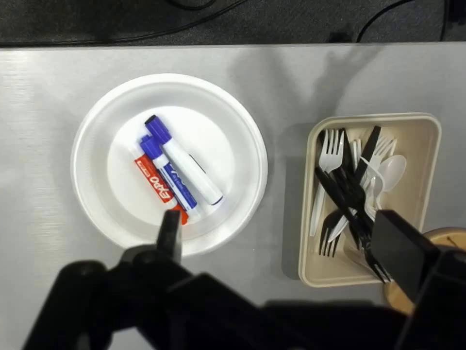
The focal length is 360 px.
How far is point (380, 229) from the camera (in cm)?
15.2
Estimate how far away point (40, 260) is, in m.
0.464
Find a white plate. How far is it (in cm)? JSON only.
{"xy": [206, 118], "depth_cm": 41.2}
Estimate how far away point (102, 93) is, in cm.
39.8
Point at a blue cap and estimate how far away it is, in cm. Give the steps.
Pixel: (154, 124)
Edges: (149, 118), (167, 141)
Apparent span = sqrt((167 - 149)^2 + (141 - 118)^2) = 29 px
Real span: about 3.3 cm
Depth = focal length * real span / apparent span = 360 * 3.3 / 29 = 41.0 cm
